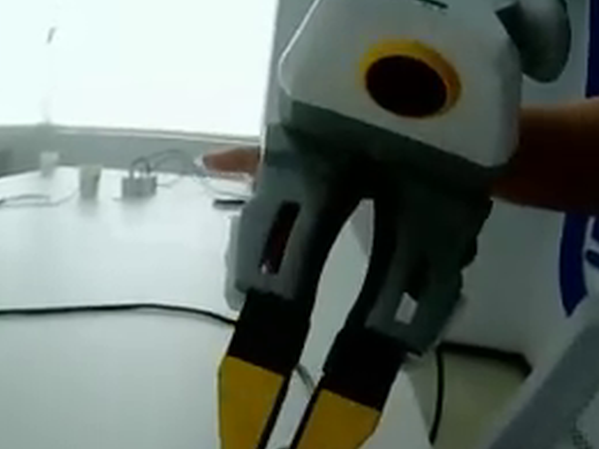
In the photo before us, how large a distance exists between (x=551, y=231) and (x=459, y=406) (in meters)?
1.008

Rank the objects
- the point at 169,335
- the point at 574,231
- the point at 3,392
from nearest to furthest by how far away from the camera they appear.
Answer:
the point at 3,392 → the point at 169,335 → the point at 574,231

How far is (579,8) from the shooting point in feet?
6.547

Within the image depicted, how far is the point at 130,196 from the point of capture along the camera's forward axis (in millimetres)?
1273

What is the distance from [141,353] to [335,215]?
30.3 centimetres

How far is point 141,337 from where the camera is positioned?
440 mm

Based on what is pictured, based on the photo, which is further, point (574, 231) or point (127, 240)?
point (574, 231)

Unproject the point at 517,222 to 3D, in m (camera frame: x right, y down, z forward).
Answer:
(1.110, -0.058, 2.330)

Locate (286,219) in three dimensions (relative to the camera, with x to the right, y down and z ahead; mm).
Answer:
(-4, -2, 165)

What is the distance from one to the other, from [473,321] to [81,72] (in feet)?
8.037

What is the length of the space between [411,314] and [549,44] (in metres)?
0.100

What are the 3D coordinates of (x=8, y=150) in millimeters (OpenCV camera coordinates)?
(-1601, -495, 2389)

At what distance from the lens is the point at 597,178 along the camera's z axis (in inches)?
11.76

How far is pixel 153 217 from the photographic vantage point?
1.012m

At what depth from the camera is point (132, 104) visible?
2.383 m

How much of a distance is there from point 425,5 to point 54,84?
272.7 centimetres

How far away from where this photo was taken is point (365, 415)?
5.52 inches

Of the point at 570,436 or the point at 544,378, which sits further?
the point at 544,378

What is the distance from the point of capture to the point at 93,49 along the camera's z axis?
7.651ft

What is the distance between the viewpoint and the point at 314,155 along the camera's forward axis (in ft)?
0.567

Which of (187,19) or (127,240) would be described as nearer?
(127,240)

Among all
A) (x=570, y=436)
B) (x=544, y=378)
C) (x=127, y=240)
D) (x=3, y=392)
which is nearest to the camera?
(x=570, y=436)

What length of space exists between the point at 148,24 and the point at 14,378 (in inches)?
92.70
